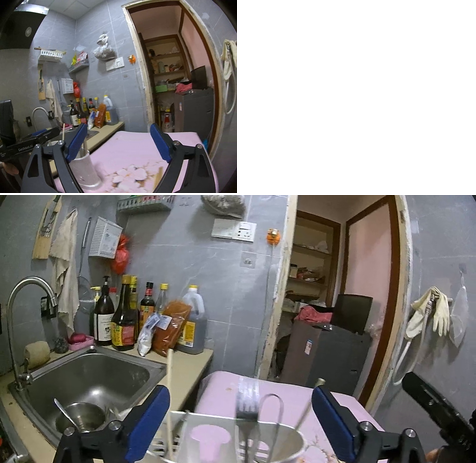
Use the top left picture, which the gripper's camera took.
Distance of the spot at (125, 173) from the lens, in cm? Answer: Roughly 21.8 cm.
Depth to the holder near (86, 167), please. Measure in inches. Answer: About 6.4 in.
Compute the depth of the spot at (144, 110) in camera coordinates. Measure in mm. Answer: Roughly 704 mm.
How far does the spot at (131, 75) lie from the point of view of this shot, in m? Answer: The camera is 0.714 m from the spot at (131, 75).
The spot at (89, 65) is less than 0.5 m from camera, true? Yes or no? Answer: No.
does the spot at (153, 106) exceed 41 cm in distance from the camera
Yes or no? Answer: Yes.
